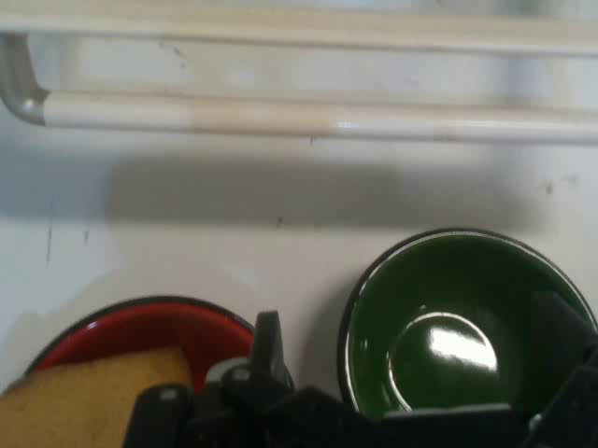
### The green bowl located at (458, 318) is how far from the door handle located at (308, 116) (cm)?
20.9

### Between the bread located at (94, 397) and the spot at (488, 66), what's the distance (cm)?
39.3

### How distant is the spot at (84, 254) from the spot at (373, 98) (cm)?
25.6

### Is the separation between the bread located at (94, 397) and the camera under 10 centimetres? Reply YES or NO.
NO.

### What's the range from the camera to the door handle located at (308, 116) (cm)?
28.3

